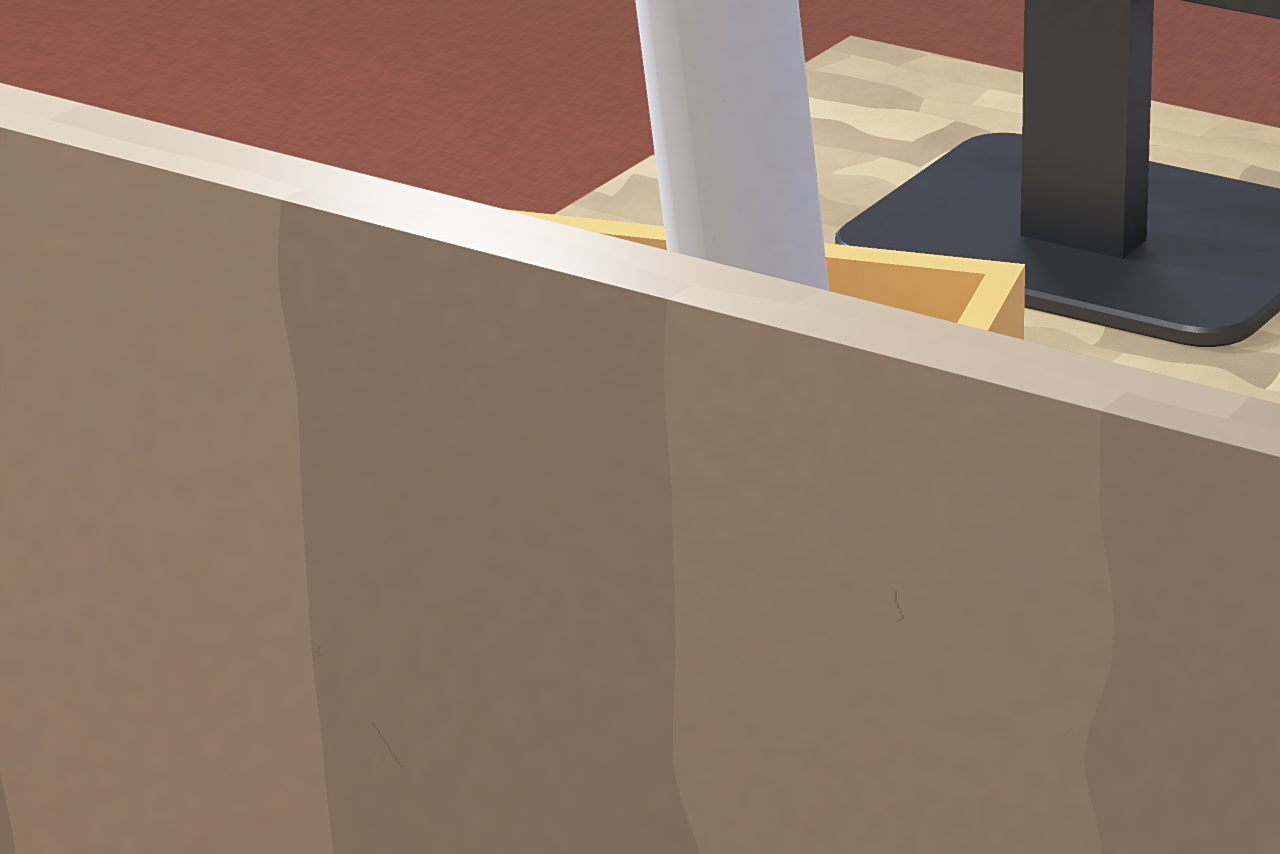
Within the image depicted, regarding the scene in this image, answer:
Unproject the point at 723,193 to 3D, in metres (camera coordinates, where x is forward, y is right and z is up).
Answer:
(1.202, 0.023, 0.064)

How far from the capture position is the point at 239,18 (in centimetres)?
467.2

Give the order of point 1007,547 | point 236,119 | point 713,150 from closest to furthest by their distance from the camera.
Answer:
point 1007,547
point 713,150
point 236,119

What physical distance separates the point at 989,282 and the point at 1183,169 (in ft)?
1.337

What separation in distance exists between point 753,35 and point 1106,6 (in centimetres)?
87.3

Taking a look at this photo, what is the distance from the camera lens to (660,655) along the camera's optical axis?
0.917 metres

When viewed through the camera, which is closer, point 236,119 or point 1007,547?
point 1007,547

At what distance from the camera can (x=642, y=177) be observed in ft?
7.237

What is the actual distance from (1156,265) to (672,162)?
0.896m

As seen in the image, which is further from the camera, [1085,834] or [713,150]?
[713,150]

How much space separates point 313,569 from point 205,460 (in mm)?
35

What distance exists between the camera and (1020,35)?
4.575 metres

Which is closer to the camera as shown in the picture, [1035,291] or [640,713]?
[640,713]

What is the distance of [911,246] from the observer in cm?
209.7

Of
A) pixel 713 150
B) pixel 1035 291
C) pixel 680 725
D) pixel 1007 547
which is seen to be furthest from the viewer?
pixel 1035 291

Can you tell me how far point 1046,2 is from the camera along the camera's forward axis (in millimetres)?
2046

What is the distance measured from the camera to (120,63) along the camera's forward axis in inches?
179.60

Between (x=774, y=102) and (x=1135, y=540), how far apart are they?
0.378m

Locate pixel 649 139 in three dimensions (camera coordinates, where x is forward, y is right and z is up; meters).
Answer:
(4.344, 0.009, 0.286)

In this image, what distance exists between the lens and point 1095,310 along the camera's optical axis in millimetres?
2032

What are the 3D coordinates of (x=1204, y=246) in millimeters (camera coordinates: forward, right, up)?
(2089, 270, 86)

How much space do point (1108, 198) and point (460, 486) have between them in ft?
3.852

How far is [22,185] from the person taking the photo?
97.1 centimetres
